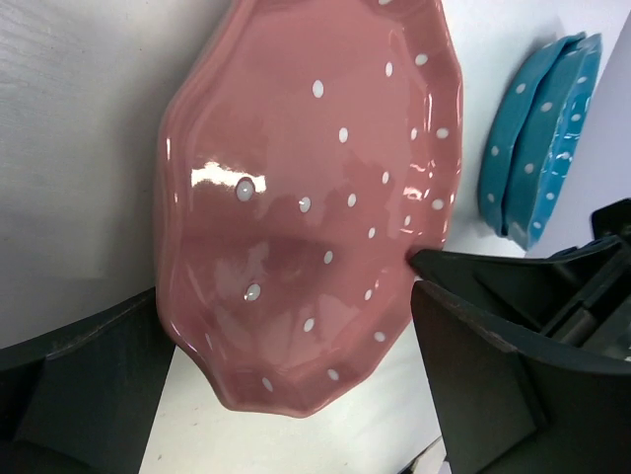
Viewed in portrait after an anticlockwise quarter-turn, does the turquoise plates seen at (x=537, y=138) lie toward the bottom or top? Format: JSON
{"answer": "top"}
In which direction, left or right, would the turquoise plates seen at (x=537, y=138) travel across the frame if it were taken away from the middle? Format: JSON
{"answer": "right"}
